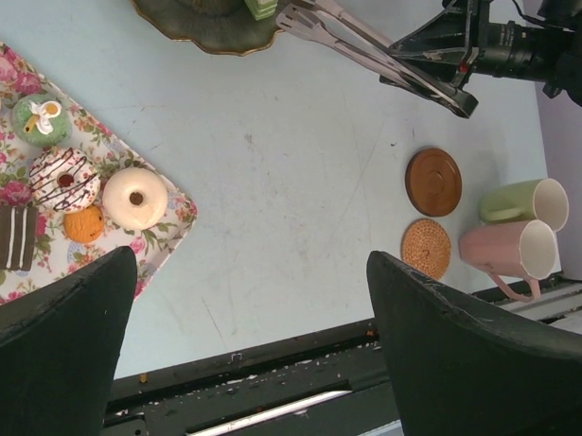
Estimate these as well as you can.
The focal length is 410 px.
**Estimate how much forward motion is left before the fingertips come level with the white doughnut at 135,194. Report lengths in centimetres. Number only.**
22.3

**How far left or right of the fingertips is the white doughnut at 135,194, in centimetres? Number only. Positive means right.**
-13.0

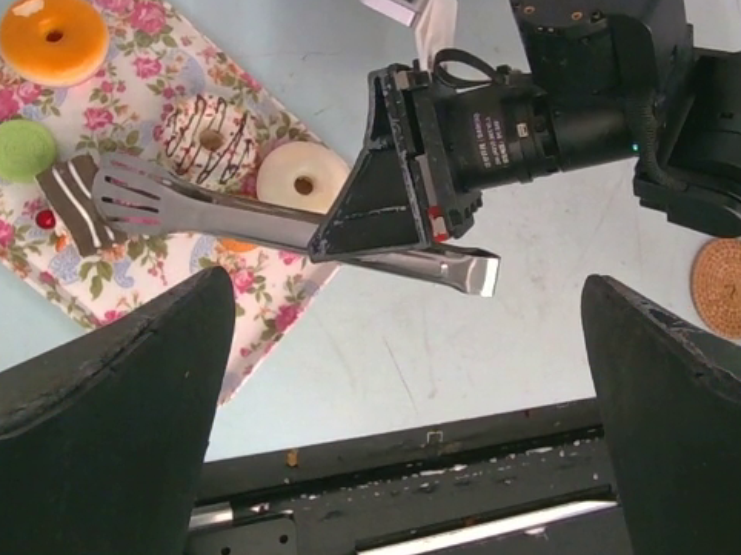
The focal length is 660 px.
**Estimate how much forward motion is left before the fingertips come level with the orange doughnut at 51,34. Report lengths in centimetres. Number only.**
30.1

**How far left or right of the fingertips is the white doughnut at 300,172, in centimetres? Number only. Use signs: + is right.**
-8.0

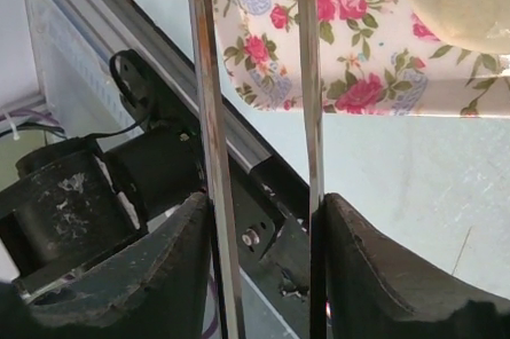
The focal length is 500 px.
**Estimate how much forward motion is left before the fingertips come level with the white doughnut at 501,9. Report lengths in centimetres. Number only.**
4.1

**How far left or right of the fingertips is the white doughnut at 501,9, in centimetres? Number only. Use signs: + is right.**
+7.0

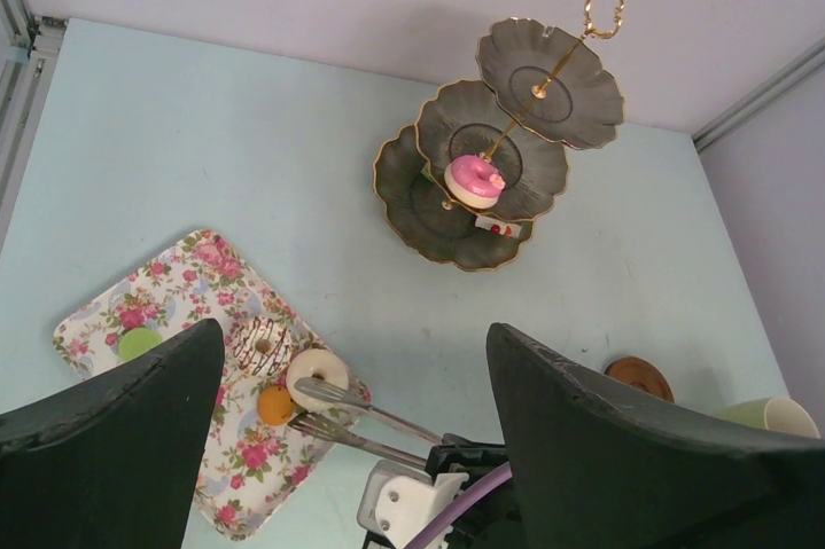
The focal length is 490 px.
**Estimate how much forward motion is left before the fingertips come level with the pink doughnut at 474,180. Report lengths in centimetres. Number only.**
35.3

**How far left or right of the fingertips is the pink doughnut at 474,180, in centimetres? Number only. Positive means right.**
+13.5

